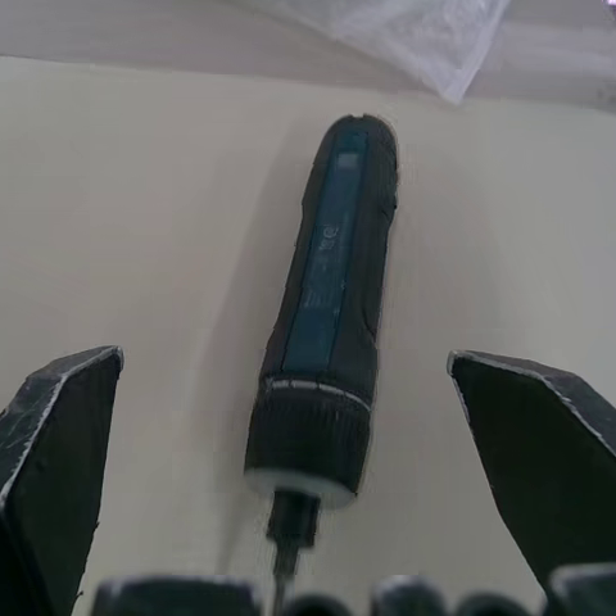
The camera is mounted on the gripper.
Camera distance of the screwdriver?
About 168 millimetres
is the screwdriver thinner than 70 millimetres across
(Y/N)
Y
